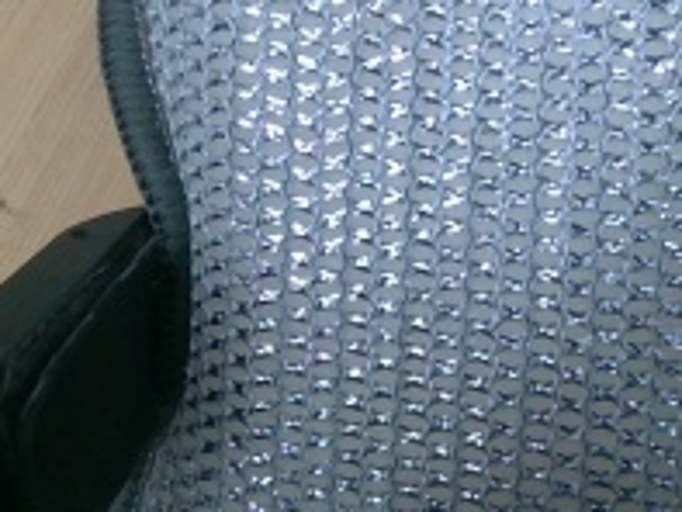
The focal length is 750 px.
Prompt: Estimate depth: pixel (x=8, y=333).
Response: The camera is 0.066 meters from pixel (x=8, y=333).

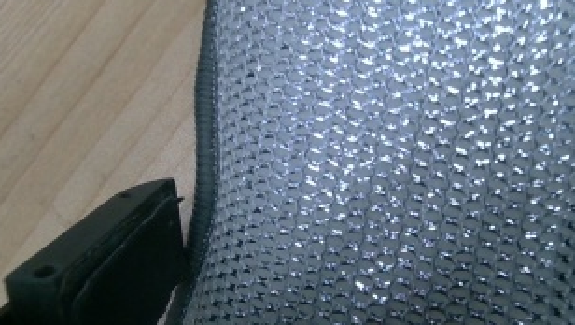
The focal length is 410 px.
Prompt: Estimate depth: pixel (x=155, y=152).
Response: The camera is 0.111 meters from pixel (x=155, y=152).

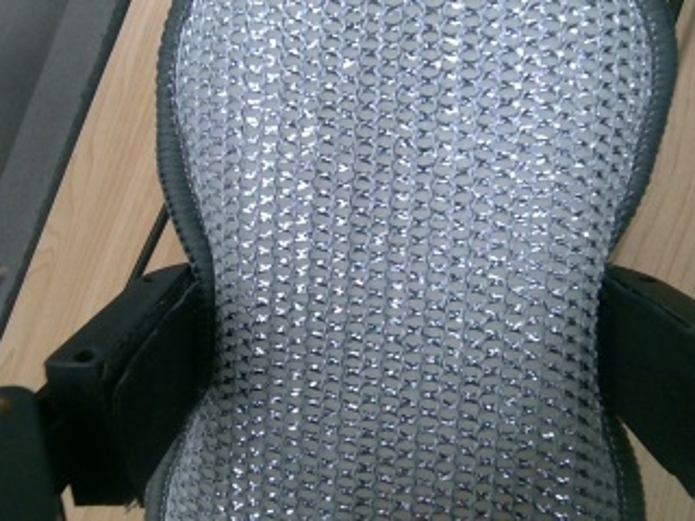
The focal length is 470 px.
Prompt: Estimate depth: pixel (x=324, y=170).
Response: The camera is 0.078 meters from pixel (x=324, y=170).

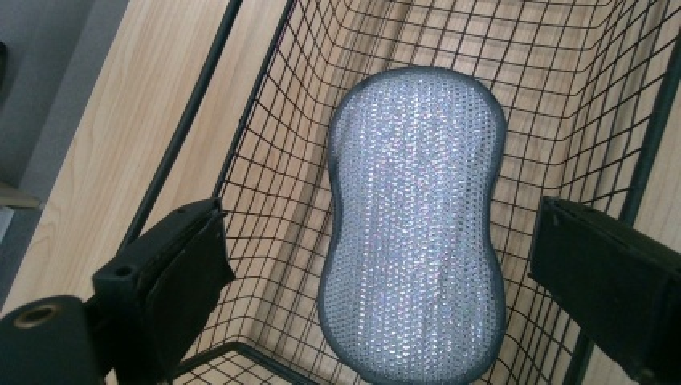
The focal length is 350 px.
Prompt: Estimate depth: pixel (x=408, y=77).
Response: The camera is 0.194 meters from pixel (x=408, y=77).

